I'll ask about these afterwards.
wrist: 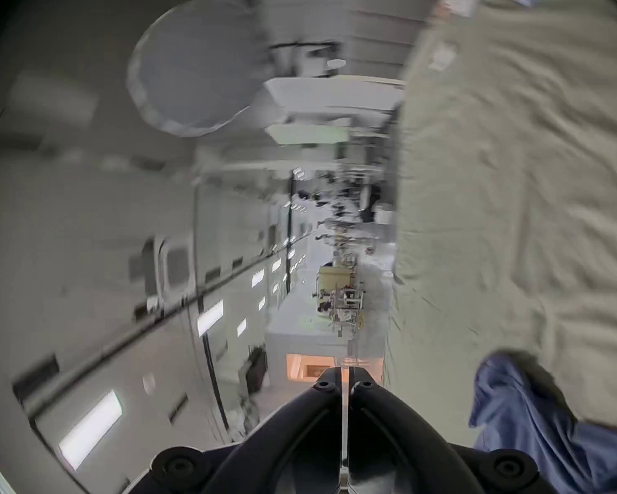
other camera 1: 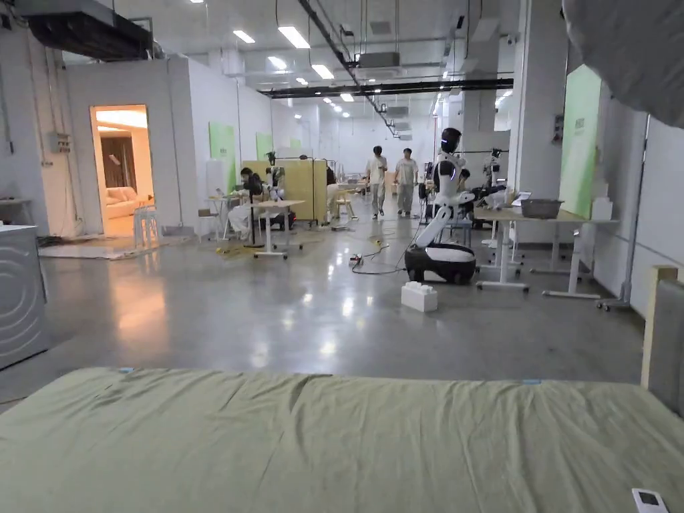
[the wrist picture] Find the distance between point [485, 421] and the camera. ~0.248 meters.
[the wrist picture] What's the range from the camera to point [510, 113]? ~0.252 meters.
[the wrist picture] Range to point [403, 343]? ~0.840 meters.
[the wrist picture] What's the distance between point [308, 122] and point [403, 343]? ~4.293 meters.
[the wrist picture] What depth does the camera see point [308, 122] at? ~4.116 meters.
